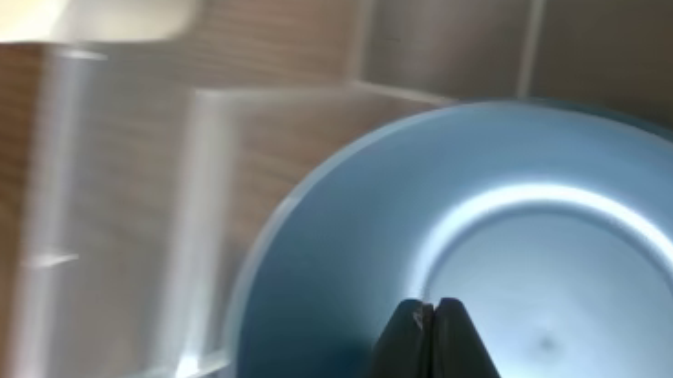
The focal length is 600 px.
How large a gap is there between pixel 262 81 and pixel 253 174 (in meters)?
0.044

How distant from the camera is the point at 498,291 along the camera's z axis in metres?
0.214

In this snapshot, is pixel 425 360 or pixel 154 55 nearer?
pixel 425 360

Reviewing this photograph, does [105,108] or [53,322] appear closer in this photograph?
[105,108]

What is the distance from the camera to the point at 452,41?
23.7cm

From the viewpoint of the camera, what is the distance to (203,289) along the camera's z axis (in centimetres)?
30.5

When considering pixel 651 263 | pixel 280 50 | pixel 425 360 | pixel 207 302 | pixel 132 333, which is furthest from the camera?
pixel 132 333

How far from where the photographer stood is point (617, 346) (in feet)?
0.650

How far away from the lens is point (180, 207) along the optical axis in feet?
1.006

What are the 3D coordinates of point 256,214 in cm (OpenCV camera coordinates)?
(-3.6, 1.1, 28.7)

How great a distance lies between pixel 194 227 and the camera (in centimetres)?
30.4

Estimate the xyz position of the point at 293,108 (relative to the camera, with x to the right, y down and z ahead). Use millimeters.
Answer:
(-19, -37, 274)

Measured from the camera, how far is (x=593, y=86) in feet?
0.703

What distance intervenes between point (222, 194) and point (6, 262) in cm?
14.9

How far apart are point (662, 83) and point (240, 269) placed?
0.666 feet

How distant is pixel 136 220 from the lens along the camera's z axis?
319 mm

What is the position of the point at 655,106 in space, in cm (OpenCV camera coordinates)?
(11.9, -3.0, 20.5)

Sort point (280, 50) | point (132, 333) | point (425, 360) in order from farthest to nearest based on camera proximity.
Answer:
point (132, 333) > point (280, 50) > point (425, 360)

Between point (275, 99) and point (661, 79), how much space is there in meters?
0.165

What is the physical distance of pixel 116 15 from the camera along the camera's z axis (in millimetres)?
239

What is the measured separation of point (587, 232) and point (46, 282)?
287 millimetres

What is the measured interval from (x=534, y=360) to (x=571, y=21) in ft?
0.421

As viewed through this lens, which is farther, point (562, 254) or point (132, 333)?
point (132, 333)
